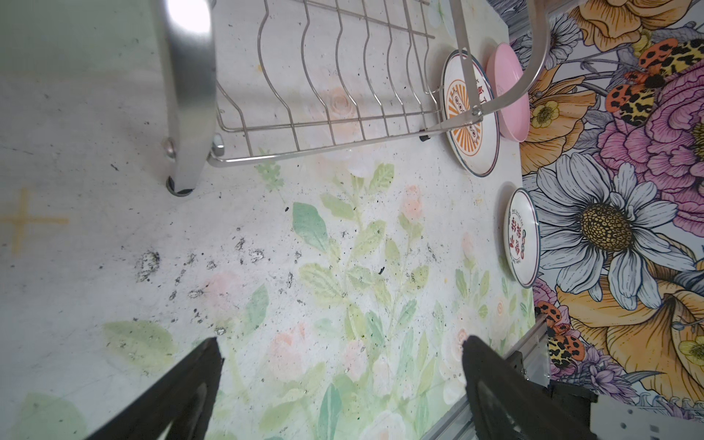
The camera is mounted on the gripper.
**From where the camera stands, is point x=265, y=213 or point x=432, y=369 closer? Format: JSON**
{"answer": "point x=265, y=213"}

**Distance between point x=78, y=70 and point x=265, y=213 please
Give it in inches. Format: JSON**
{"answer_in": 5.4}

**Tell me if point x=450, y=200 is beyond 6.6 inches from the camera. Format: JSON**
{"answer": true}

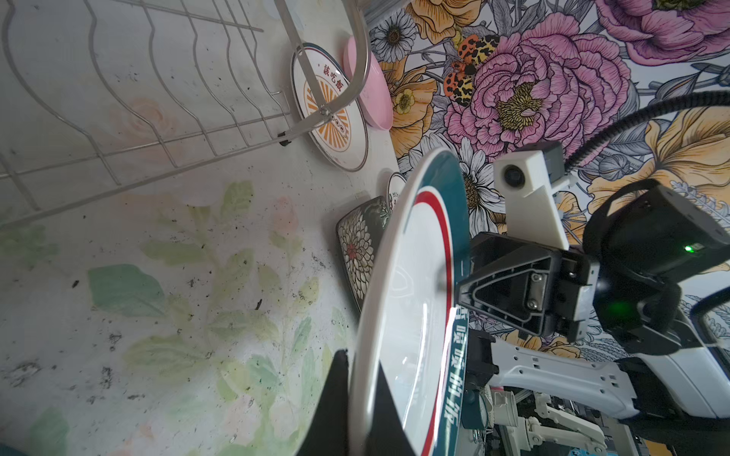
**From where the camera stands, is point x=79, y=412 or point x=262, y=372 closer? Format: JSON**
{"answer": "point x=79, y=412"}

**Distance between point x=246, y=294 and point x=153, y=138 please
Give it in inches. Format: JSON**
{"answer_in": 5.9}

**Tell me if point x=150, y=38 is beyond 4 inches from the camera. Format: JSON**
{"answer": true}

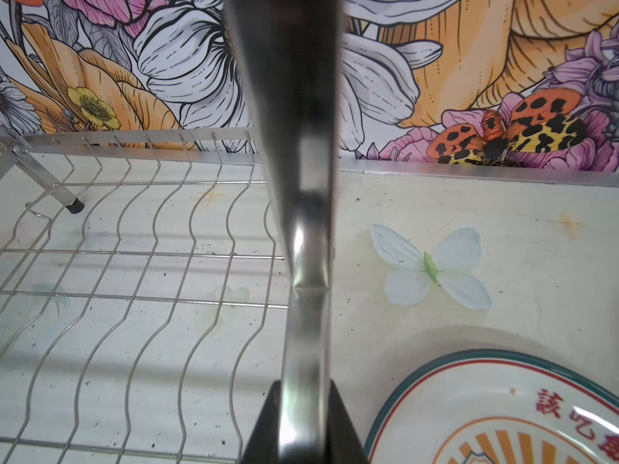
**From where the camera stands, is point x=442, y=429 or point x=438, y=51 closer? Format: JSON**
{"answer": "point x=442, y=429"}

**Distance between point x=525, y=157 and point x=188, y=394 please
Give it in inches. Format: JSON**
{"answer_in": 16.8}

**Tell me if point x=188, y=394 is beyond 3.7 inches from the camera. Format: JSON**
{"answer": true}

